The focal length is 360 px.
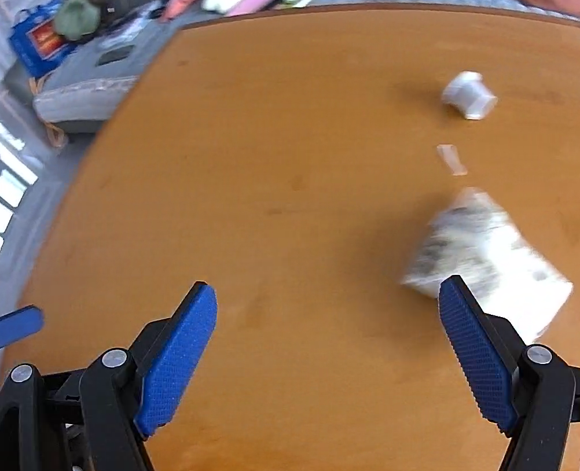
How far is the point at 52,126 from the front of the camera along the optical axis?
1.40 metres

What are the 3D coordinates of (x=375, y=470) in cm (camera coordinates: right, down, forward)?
(4.0, 12.4, 15.2)

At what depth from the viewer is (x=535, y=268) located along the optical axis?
150 millimetres

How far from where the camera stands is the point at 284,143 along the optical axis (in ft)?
0.86

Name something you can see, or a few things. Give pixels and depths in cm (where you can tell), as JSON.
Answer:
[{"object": "orange wooden table", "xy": [300, 180], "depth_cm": 24.4}, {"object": "crumpled plastic wrapper", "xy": [488, 261], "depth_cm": 15.3}, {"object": "small clear strip", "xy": [453, 158]}, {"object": "little white cup", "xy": [469, 94], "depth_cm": 20.9}]

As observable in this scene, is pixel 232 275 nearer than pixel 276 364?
No

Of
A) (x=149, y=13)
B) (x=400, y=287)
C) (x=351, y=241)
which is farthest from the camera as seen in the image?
(x=149, y=13)

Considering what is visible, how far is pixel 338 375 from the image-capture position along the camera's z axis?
0.592 feet

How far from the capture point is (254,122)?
0.28 meters

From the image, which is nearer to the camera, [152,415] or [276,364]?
[152,415]

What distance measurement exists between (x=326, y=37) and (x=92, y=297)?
32.3 centimetres

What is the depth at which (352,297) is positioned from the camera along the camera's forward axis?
19.7 centimetres

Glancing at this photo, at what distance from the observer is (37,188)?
162.0 centimetres

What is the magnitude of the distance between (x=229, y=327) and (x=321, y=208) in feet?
0.31

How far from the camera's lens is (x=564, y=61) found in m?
0.21

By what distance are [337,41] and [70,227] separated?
12.64 inches

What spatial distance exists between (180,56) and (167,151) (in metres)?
0.16

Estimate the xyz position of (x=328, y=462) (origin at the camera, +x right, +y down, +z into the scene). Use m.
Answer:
(0.017, 0.121, 0.161)
